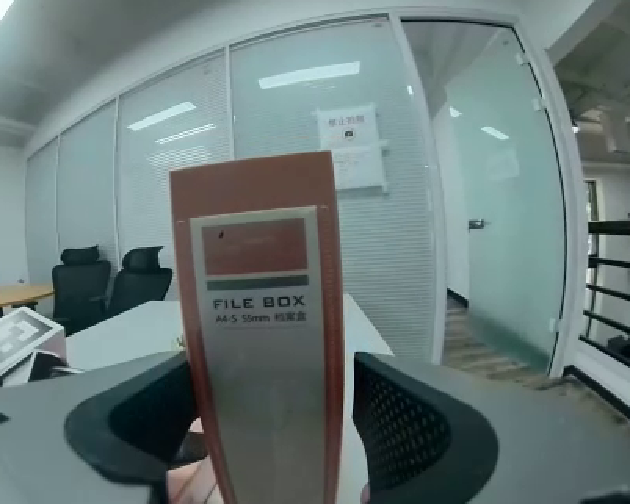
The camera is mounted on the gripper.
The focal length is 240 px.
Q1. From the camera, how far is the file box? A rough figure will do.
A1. approximately 8 cm

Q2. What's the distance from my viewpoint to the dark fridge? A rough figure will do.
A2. no dark fridge in view

